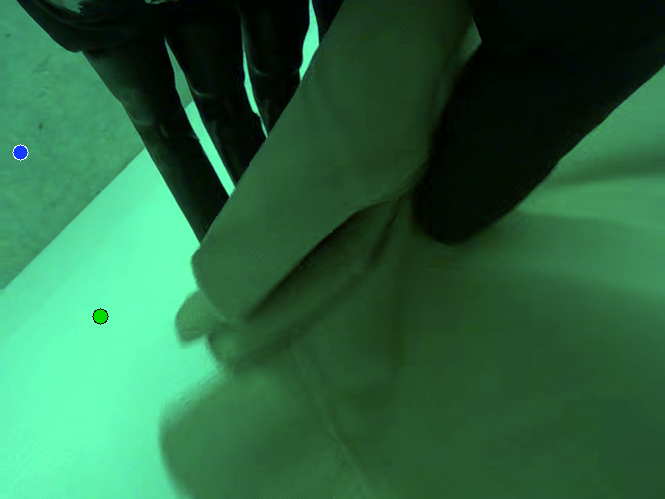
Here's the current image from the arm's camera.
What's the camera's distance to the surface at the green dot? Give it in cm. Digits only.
32.4

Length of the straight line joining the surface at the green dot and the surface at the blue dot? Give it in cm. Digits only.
30.6

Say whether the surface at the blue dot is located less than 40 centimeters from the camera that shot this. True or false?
False

